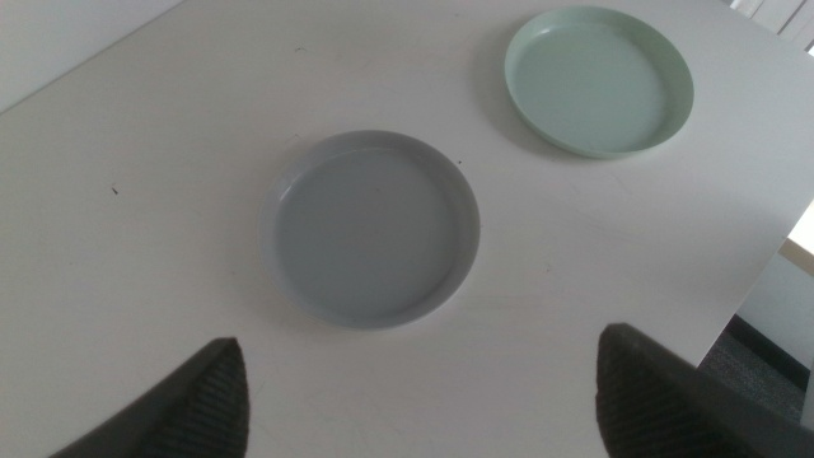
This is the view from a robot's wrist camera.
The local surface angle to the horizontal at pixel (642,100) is 1°.
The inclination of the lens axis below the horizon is 60°.
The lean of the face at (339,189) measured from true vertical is 89°.
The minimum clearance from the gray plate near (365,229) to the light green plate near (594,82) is 9.7 centimeters.
